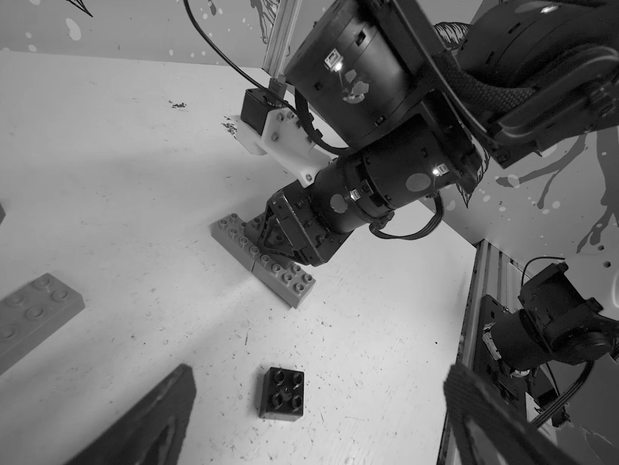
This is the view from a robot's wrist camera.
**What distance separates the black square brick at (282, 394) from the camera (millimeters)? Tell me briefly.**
Its depth is about 214 mm.

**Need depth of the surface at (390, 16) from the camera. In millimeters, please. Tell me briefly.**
It's 117 mm away.

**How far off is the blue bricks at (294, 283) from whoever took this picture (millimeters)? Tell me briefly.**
The depth is 290 mm.

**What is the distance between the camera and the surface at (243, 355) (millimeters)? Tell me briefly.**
243 mm.

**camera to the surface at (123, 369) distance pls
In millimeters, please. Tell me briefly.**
Maybe 205 mm.

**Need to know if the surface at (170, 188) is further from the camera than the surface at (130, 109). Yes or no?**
No.

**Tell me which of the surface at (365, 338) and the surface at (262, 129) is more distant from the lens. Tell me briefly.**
the surface at (365, 338)

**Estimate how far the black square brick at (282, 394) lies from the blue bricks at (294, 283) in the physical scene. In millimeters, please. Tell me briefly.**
Roughly 103 mm in a straight line.

